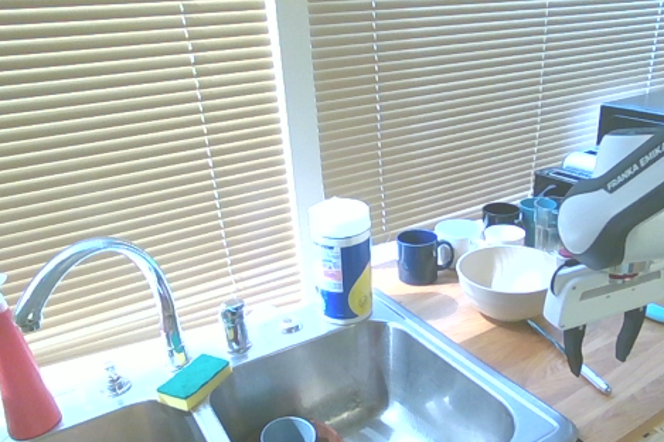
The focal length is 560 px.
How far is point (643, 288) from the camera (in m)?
0.762
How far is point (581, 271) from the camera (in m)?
0.727
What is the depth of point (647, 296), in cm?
77.1
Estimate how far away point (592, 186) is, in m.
0.581
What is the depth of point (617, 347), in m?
0.828
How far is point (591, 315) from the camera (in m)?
0.743
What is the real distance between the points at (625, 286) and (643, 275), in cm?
3.2
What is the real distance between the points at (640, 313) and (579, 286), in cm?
14.4
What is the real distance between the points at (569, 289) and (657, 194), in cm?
23.5
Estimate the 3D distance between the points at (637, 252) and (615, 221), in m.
0.059
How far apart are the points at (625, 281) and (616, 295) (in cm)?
3.1
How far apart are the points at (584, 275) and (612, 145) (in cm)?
16.8
